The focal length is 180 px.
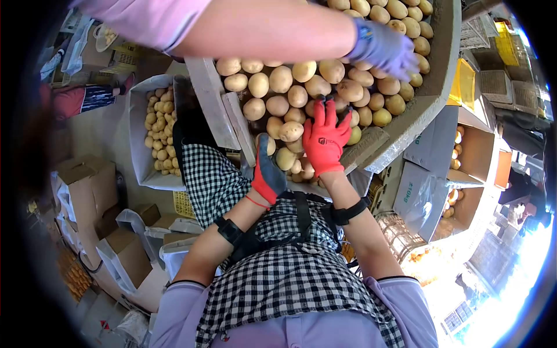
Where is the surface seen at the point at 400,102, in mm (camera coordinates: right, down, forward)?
(269, -155, 341)

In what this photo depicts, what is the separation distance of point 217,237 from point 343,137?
33.4 cm

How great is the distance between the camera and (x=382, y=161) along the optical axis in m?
0.355

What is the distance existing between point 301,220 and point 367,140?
0.814 ft

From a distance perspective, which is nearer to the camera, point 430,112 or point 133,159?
point 430,112

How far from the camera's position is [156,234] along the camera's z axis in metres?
1.054

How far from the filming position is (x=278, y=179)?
39.7cm

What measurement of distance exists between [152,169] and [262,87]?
2.487ft

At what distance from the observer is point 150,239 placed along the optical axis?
106.9cm

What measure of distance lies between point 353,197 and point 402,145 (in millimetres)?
162

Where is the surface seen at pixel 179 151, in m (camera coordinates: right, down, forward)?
(-0.314, -0.045, 0.445)

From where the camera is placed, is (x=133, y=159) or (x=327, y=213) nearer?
(x=327, y=213)

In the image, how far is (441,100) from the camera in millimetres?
277

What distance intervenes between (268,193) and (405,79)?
35.4 cm

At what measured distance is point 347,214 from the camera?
338 millimetres

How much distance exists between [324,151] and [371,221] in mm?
175

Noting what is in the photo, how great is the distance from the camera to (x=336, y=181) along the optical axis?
0.352 meters

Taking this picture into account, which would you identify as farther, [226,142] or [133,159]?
[133,159]

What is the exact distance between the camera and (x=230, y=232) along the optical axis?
0.323 m

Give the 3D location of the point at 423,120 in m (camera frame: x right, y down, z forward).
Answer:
(0.307, -0.107, 0.305)

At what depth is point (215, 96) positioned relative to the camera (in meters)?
0.278
